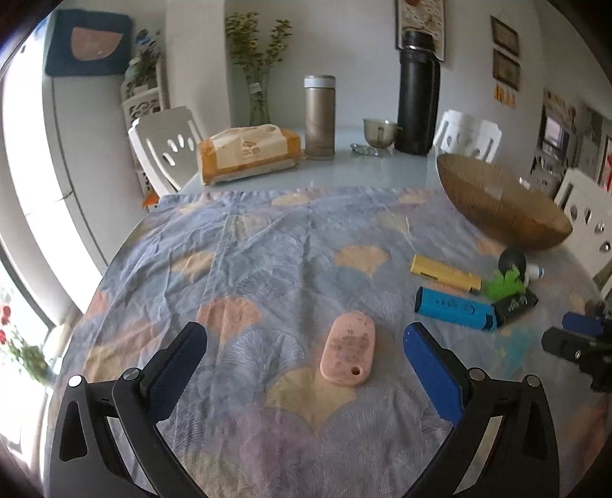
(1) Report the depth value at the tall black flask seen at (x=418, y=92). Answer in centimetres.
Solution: Looks like 46.3 centimetres.
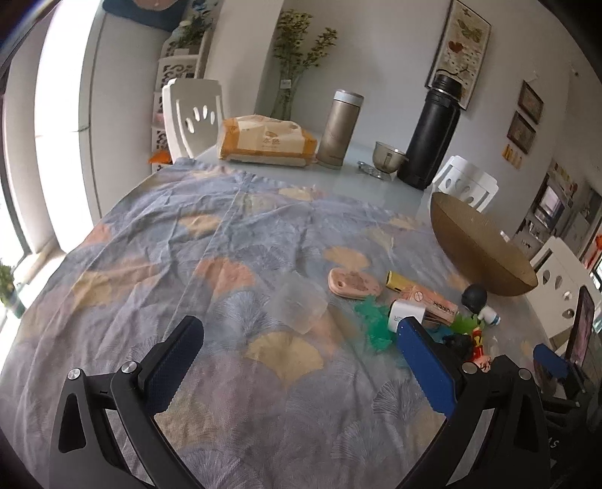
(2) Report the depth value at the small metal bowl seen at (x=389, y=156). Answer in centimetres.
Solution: Looks like 61.7 centimetres.
